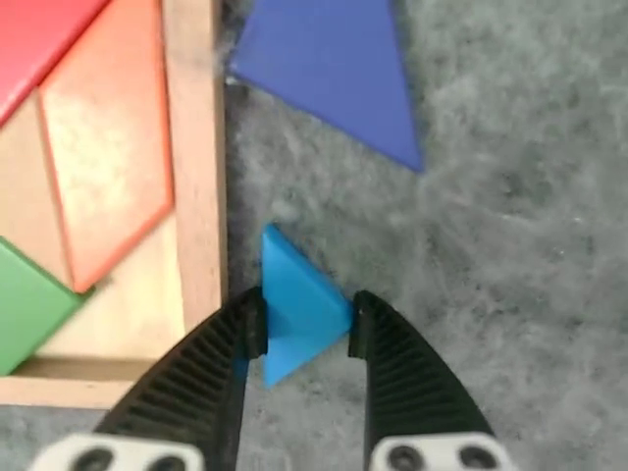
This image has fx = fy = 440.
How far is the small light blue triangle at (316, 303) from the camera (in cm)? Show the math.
Real size: about 2.3 cm
Edge pixels: (267, 305), (349, 303)
Size in the image = sqrt((349 - 267)^2 + (305 - 303)^2) = 82 px
Distance = focal length * real size / size in the image = 440 * 2.3 / 82 = 12.3 cm
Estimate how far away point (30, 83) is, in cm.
9.9
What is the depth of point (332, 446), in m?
0.147
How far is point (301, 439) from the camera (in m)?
0.145
